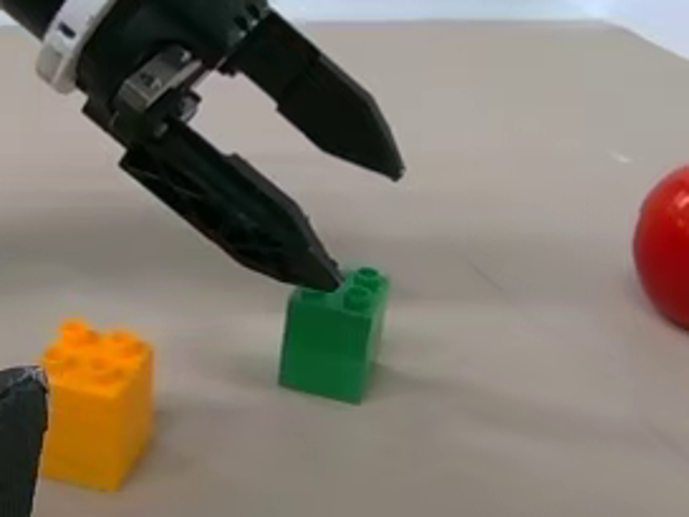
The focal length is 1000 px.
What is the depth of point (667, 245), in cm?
41.2
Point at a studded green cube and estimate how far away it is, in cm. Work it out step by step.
Pixel: (336, 329)
Edges: (285, 320), (379, 339)
Apparent size = sqrt((379 - 285)^2 + (339 - 320)^2) = 96 px
True size: about 3.2 cm
Distance from the camera = focal length * true size / apparent size = 1000 * 3.2 / 96 = 33.3 cm
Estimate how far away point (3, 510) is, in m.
0.088
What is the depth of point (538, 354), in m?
0.394
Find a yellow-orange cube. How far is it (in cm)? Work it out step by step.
Pixel: (99, 369)
Edges: (95, 487), (99, 331)
Apparent size = sqrt((99 - 95)^2 + (487 - 331)^2) = 156 px
True size: about 4.6 cm
Distance from the camera = focal length * true size / apparent size = 1000 * 4.6 / 156 = 29.5 cm
